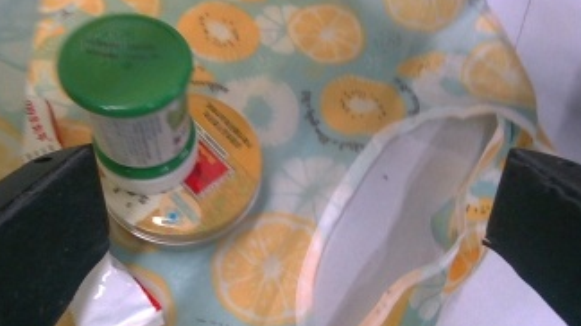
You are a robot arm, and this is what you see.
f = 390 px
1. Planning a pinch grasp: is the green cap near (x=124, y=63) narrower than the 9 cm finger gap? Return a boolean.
true
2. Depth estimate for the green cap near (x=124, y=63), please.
11.8 cm
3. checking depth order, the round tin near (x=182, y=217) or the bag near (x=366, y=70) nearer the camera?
the round tin
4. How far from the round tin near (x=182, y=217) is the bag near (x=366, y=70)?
14.6 cm
